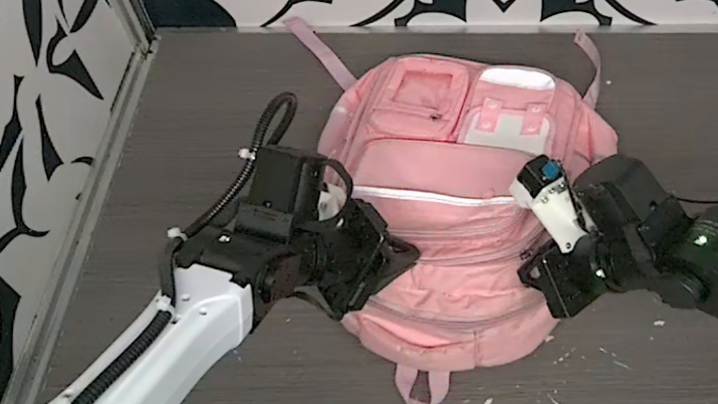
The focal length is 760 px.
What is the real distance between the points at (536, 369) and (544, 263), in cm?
23.4
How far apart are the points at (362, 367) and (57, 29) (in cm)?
63.1
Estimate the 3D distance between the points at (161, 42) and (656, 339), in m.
0.895
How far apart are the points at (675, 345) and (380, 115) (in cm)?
46.8
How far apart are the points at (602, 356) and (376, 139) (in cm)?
38.3
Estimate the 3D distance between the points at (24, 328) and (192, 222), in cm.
48.4
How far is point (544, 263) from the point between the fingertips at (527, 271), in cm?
11.2
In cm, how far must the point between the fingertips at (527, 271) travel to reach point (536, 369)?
14.4
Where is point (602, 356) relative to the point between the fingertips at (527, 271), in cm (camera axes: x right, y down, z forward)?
9.4, 11.6, 7.6
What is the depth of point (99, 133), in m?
1.178
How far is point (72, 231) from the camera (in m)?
1.066
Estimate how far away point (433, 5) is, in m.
1.260
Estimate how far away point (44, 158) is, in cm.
101.4
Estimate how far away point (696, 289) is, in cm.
58.6
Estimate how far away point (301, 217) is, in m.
0.683
